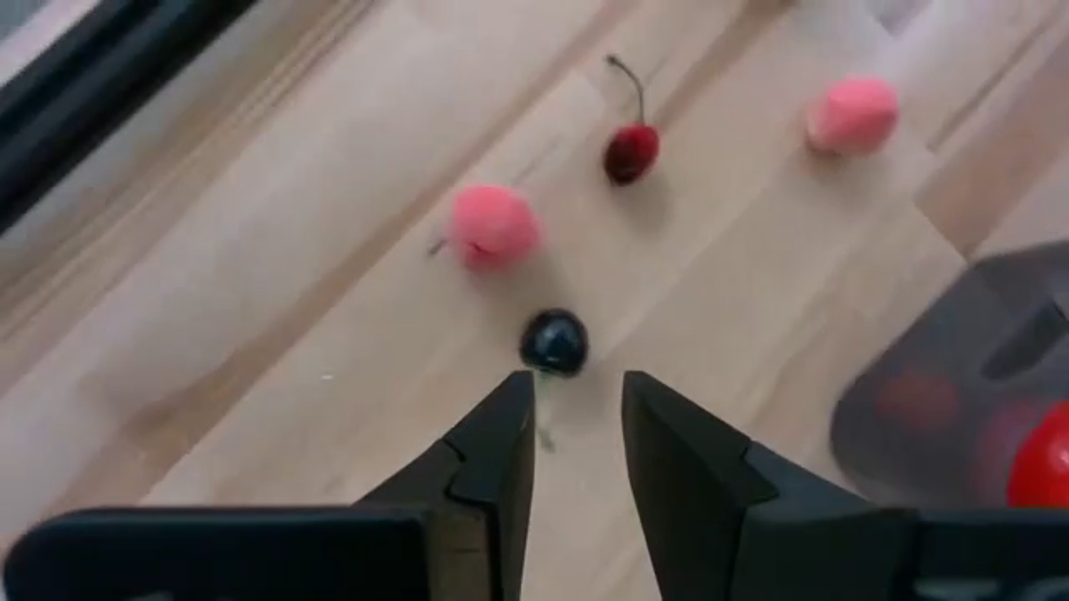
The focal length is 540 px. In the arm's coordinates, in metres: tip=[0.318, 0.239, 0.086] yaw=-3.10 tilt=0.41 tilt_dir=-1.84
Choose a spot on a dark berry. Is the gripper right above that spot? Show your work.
Dark berry: pixel (555, 341)
Spot straight below the gripper: (532, 366)
Gap right in the picture ~ 0.006 m
Gap up in the picture ~ 0.010 m
Picture right, in the arm's axes = (cos(yaw), sin(yaw)) = (cos(-3.10), sin(-3.10)) = (-0.999, -0.042)
Picture up, in the arm's axes = (-sin(yaw), cos(yaw)) = (0.042, -0.999)
Move = gap right * picture right + gap up * picture up = 0.006 * (-0.999, -0.042) + 0.010 * (0.042, -0.999) = (-0.006, -0.010) m
Goal = tip + move = (0.318, 0.239) + (-0.006, -0.010) = (0.312, 0.229) m
Length of the move = sqrt((-0.006)**2 + (-0.010)**2) = 0.012 m
Lined up (within 0.02 m)? 0.012 < 0.02, so yes
